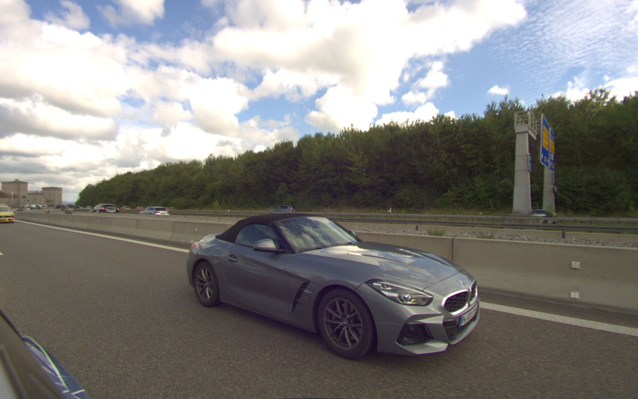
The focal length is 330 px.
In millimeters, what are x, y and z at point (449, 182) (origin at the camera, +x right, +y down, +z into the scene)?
(19572, -2232, 48005)

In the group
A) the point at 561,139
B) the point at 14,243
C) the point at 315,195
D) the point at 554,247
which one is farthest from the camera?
the point at 315,195

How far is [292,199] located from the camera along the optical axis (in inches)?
2677

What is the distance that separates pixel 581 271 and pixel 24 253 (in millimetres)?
13646

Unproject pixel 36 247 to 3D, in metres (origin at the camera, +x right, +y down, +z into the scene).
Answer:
(-9.80, 1.68, 11.71)

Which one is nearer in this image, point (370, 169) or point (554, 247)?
point (554, 247)

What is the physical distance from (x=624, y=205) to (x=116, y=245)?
150ft

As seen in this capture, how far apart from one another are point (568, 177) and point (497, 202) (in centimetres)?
775

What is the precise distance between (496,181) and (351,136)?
24836 millimetres

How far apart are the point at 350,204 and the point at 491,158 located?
22956 mm

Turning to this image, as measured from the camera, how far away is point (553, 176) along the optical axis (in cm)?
3685

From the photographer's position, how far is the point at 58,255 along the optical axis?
959cm

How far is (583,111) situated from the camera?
136 ft

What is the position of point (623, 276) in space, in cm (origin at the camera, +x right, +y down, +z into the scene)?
(411, 101, 440)

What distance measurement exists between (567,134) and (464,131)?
40.5ft

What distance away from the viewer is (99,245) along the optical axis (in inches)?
460

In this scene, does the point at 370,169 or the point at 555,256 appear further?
the point at 370,169

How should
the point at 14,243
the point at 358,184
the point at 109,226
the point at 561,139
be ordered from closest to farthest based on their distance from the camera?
the point at 14,243 → the point at 109,226 → the point at 561,139 → the point at 358,184

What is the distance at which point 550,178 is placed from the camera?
3705 centimetres

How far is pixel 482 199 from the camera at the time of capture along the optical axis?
43863 mm

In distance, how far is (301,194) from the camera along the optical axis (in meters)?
66.3

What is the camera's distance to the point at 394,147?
5617 centimetres

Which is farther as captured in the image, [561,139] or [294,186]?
[294,186]
